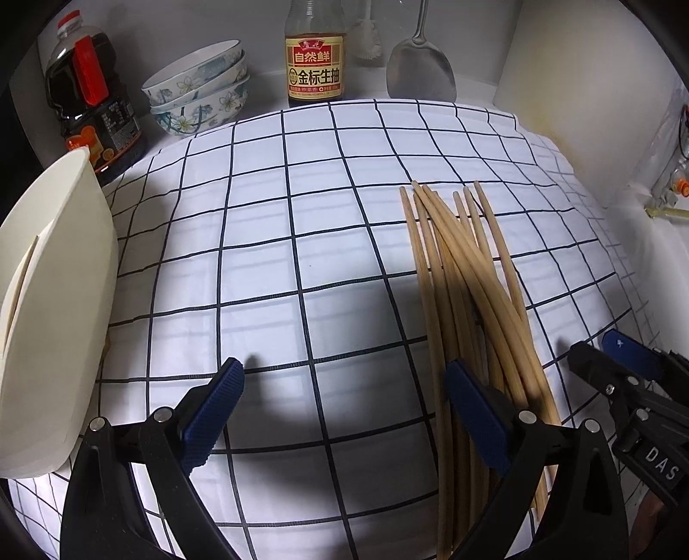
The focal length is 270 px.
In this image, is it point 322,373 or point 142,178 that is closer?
point 322,373

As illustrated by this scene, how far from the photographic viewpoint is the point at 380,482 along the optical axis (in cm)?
9.4

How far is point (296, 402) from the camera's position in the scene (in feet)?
0.369

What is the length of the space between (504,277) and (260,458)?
0.567 feet

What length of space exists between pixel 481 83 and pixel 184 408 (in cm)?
53.4

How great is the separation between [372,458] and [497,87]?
0.539 metres

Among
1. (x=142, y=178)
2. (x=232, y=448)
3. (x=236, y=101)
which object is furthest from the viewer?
(x=236, y=101)

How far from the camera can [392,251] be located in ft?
0.509

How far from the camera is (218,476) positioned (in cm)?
9.0

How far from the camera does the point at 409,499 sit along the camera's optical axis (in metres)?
0.089

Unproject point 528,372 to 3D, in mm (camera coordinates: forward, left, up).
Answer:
(104, -92, -42)

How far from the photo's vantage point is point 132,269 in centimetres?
14.5

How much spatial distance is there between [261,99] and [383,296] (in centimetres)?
31.1

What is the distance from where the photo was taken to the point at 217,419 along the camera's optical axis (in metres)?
0.080

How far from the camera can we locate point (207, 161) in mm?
192

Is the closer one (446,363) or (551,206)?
(446,363)

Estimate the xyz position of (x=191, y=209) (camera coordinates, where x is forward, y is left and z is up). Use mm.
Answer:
(171, 116, 60)

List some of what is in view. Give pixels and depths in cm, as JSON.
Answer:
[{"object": "chopsticks", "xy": [465, 293], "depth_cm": 13.7}, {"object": "checked cloth", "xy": [280, 258], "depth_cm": 15.1}]
